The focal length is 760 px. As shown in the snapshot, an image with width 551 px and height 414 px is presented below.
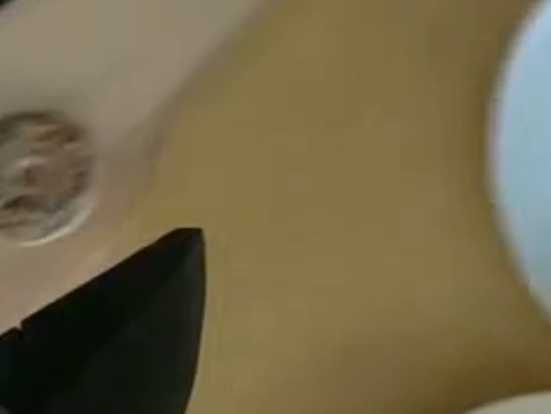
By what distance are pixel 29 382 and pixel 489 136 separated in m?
0.273

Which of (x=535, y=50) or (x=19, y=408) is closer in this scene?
(x=19, y=408)

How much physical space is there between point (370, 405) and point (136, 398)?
23.4 centimetres

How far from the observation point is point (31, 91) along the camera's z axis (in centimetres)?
29.8

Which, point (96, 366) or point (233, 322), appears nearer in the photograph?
point (96, 366)

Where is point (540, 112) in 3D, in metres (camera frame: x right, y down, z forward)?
(0.111, -0.039, 0.307)

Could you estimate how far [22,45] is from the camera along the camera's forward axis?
0.299 metres

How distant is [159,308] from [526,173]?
0.814 feet

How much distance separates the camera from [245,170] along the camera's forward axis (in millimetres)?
302

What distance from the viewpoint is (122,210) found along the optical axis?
29.9 centimetres

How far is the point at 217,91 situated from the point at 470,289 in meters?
0.130

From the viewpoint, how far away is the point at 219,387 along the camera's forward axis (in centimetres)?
29.7

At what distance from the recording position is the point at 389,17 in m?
0.311

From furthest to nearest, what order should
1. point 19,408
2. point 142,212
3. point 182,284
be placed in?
1. point 142,212
2. point 182,284
3. point 19,408

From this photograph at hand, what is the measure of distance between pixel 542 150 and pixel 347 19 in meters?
0.099

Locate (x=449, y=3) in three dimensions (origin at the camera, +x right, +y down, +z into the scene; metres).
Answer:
(0.075, -0.088, 0.314)

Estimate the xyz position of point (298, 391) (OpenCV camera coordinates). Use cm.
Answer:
(1.0, 7.1, 29.9)

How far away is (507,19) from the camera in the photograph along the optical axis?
0.316 m

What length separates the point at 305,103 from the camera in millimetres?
306

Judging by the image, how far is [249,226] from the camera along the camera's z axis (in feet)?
0.988

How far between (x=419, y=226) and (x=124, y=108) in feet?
0.417

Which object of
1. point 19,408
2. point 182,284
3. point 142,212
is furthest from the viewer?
point 142,212

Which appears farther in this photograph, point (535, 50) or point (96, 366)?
point (535, 50)
